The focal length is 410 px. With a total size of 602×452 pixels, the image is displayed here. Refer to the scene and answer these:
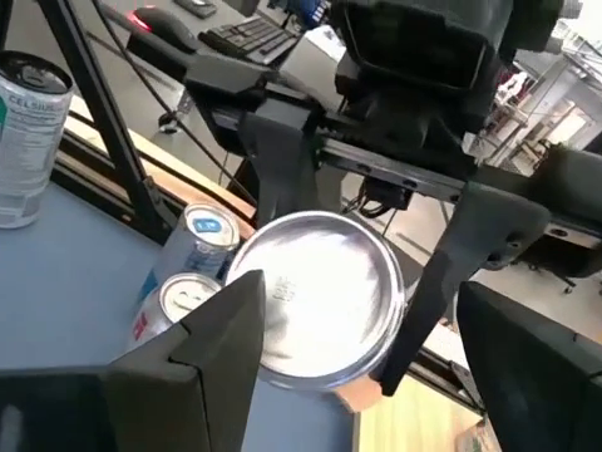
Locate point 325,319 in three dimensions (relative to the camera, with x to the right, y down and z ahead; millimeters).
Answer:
(7, 27, 115)

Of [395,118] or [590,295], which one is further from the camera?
[590,295]

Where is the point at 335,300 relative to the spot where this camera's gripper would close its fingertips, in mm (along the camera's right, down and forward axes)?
(-9, 3, 10)

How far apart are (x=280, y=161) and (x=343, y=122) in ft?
0.105

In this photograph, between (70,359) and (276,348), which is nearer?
(276,348)

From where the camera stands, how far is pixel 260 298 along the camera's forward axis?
94 mm

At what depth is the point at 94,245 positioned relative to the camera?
0.446m

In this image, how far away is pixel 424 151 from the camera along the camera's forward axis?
6.44 inches

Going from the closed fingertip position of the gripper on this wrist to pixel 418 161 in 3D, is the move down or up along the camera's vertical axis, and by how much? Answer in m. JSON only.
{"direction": "up", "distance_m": 0.046}

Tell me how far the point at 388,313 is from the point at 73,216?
444mm

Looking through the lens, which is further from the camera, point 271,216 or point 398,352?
point 271,216

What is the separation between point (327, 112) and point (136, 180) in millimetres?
345

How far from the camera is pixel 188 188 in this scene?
22.55 inches

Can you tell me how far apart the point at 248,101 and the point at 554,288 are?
4284 millimetres

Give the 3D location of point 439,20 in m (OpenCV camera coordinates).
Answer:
(0.041, -0.061, 0.117)

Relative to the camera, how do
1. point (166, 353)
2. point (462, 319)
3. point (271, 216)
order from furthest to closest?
point (271, 216) → point (462, 319) → point (166, 353)

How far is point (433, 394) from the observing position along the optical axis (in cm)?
48.1

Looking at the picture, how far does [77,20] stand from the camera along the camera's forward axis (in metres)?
0.394

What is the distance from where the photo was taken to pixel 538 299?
3.262 metres

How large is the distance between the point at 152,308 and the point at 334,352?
0.705ft

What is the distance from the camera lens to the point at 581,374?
2.31 inches

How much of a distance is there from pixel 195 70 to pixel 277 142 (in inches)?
1.90

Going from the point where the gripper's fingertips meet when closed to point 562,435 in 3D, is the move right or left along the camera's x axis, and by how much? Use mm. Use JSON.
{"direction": "right", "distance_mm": 24}

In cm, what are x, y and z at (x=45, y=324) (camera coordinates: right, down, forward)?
(-21.6, 8.4, 35.9)

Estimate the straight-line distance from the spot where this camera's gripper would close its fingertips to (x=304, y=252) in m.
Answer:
0.027

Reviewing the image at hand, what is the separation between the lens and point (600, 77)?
11.842 ft

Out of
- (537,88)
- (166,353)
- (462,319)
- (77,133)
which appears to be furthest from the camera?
(537,88)
